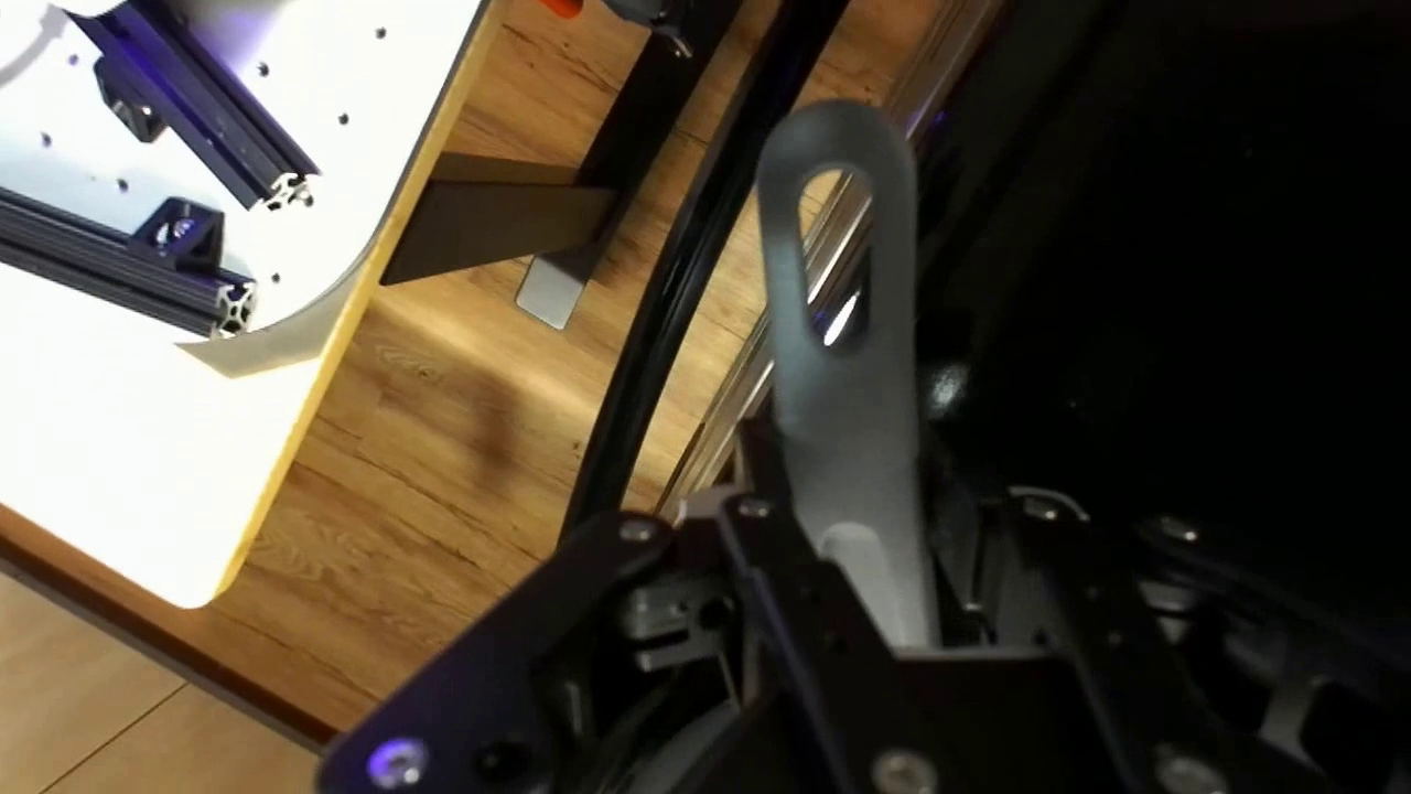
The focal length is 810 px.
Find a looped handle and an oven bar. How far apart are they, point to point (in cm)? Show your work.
Looped handle: at (844, 407), depth: about 16.8 cm
Oven bar: at (671, 308), depth: about 33.5 cm
Offset across the image: about 5.9 cm
Depth offset = 33.5 - 16.8 = 16.7 cm
Straight-line distance = sqrt(offset across the image^2 + depth offset^2) = sqrt(5.9^2 + 16.7^2) = 17.7 cm
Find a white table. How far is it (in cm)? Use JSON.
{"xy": [121, 440], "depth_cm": 41.4}
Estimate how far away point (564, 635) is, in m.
0.10
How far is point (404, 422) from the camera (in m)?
1.27
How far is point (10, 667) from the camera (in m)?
1.23
